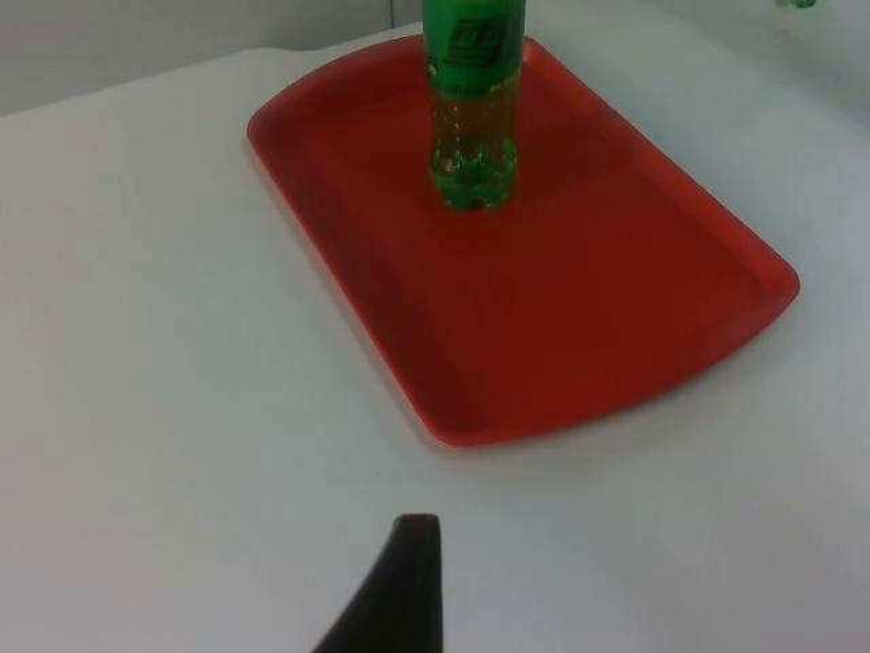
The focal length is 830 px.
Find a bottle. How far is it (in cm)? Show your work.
Position in the image: (472, 37)
Opposite edges: (431, 104), (515, 104)
Span in the image = 515 - 431 = 84 px
True span ≈ 5.3 cm
Depth = focal length · true span / span in the image = 830 · 5.3 / 84 = 52.4 cm
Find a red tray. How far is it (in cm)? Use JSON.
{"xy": [533, 316], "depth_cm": 51.9}
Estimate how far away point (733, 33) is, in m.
0.731
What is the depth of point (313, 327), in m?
0.521
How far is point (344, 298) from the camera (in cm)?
53.5
